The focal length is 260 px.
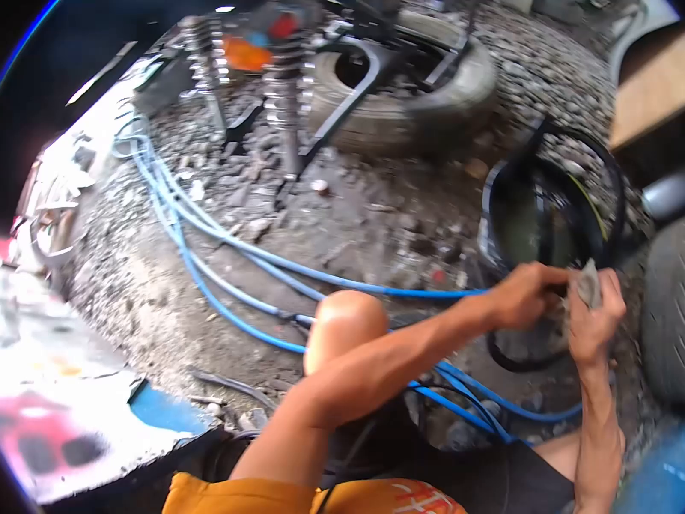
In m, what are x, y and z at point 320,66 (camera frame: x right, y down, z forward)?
(-0.076, -0.556, 0.619)

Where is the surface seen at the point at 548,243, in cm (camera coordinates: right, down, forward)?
(34.6, -2.8, 34.6)

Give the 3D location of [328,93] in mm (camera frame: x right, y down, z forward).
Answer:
(-41, -399, 553)

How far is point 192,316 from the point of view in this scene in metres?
0.676

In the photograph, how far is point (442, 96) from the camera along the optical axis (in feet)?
1.606

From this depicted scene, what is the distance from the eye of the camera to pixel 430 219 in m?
0.610

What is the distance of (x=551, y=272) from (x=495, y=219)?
0.605 ft

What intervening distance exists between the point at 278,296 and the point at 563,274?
0.578 meters

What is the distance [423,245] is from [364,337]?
1.196 feet

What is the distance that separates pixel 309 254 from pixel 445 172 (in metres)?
0.411

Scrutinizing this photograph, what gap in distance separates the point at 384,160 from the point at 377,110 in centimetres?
17.1

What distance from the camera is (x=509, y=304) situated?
0.791ft

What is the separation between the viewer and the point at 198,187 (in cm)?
79.9

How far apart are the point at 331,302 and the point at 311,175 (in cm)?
47.7

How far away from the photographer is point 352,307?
0.316m

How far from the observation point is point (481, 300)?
0.874 feet

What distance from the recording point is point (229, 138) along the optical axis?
19.42 inches

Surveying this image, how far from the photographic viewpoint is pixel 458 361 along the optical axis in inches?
21.14
